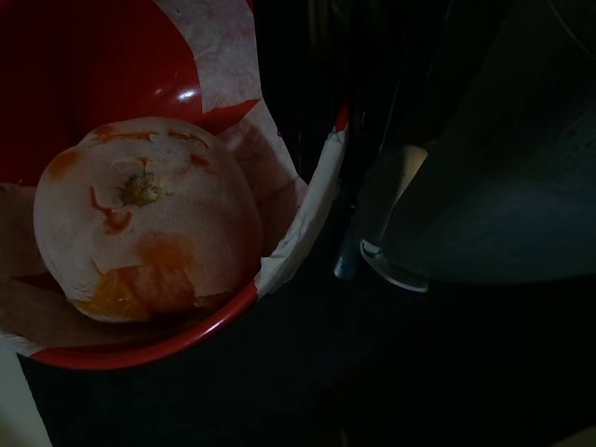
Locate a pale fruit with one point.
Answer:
[144, 218]

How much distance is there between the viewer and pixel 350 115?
0.236 ft
